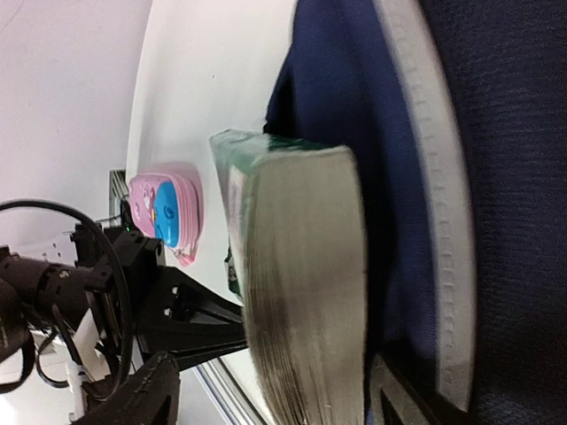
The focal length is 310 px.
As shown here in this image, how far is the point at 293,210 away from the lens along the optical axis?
0.065 meters

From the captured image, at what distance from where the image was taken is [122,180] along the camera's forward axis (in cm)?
66.9

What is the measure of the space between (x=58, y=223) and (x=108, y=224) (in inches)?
5.40

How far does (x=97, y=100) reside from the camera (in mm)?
546

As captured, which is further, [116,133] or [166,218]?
[116,133]

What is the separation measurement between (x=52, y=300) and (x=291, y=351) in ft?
0.564

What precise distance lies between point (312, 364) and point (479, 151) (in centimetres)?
6.5

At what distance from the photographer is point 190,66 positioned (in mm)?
354

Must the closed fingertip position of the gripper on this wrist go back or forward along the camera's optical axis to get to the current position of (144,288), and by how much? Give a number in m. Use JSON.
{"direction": "forward", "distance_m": 0.083}

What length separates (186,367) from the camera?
0.173 metres

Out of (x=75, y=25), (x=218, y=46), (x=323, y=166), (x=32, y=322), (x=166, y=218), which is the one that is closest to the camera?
(x=323, y=166)

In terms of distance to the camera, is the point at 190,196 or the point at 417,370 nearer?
the point at 417,370

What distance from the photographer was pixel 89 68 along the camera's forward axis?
1.620ft

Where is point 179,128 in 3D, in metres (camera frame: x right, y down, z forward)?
(-0.133, -0.115, 0.392)

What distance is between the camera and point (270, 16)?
231 millimetres

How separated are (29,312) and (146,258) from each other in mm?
96

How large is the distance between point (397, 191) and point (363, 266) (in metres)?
0.020

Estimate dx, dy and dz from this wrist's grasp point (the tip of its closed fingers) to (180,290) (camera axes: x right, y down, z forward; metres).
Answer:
(-0.067, 0.001, 0.100)

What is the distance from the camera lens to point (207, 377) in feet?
1.348

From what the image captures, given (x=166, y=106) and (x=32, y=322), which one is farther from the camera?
(x=166, y=106)

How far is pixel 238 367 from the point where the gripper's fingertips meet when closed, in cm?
30.1

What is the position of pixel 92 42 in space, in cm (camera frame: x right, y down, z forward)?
(-36.6, -33.9, 46.5)

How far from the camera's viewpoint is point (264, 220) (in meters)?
0.063

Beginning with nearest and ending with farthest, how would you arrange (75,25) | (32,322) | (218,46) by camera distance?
(32,322) → (218,46) → (75,25)

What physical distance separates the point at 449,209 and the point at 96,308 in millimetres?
165

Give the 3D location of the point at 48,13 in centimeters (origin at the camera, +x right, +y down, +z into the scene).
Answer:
(-42.7, -37.3, 37.2)

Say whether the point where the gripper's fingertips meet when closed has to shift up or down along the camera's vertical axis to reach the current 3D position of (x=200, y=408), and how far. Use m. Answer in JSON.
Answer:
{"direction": "down", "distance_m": 0.314}
